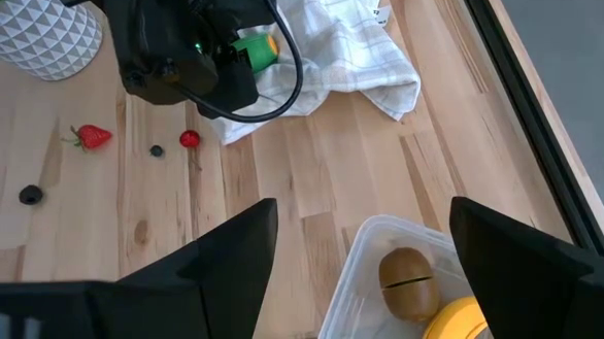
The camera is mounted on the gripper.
Q: Compared with panning right, does panning the camera left carry less or more chance of the brown kiwi-like ball seen at <403, 276> blocking the middle of the view?
A: less
Q: Is the yellow banana seen at <459, 320>'s pixel x-coordinate less than half the image width?
A: no
Q: If arms enter from the left and right edges of the photo and the nearer arm always does the grasp, should the left arm take the brown kiwi-like ball seen at <403, 276>?
A: no
